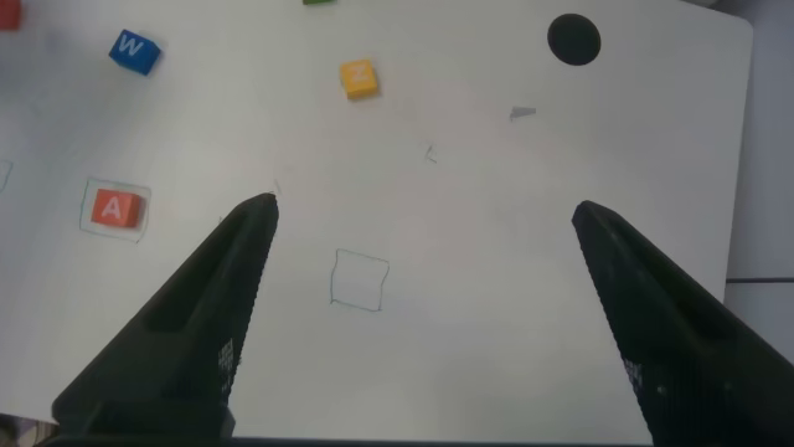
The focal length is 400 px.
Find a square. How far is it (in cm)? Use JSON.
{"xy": [360, 272], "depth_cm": 37.3}
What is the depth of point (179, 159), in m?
0.37
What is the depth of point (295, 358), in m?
0.36
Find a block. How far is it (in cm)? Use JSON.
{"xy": [137, 51], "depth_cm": 36.2}
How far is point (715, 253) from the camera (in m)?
0.41
